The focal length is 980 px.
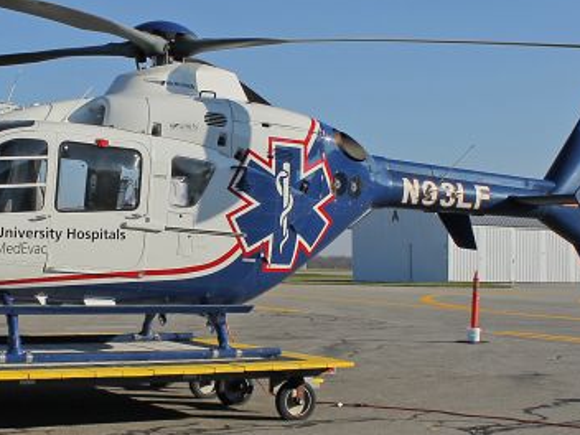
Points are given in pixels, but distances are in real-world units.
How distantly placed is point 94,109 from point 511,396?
5.93m

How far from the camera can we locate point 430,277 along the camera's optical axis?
6023 centimetres

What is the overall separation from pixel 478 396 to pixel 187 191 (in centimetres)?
434

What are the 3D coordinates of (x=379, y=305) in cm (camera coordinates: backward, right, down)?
(-2966, 266, 262)

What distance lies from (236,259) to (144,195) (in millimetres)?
1374

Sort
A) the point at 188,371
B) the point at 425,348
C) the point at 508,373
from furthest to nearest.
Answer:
the point at 425,348
the point at 508,373
the point at 188,371

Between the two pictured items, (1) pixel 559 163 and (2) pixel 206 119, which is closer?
(2) pixel 206 119

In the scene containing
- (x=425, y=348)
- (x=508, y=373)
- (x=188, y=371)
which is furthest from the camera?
(x=425, y=348)

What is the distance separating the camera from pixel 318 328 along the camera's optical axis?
20620 millimetres

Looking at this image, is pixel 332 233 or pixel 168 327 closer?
pixel 332 233

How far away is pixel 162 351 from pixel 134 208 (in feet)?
4.91

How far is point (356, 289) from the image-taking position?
145ft

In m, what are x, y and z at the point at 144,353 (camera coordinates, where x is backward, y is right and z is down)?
(-9.54, -1.43, 1.33)

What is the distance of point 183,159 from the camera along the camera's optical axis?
10.2 meters

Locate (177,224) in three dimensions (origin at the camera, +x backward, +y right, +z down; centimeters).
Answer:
(-1018, -118, 8)

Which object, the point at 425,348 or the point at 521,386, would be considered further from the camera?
the point at 425,348

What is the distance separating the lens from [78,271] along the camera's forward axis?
9.63 m

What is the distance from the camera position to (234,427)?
9304 mm

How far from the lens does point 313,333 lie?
1937cm

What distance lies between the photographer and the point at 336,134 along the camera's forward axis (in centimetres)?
1183

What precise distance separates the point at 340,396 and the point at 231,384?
152 centimetres

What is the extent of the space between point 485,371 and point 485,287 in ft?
113

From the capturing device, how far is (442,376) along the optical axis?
1351cm
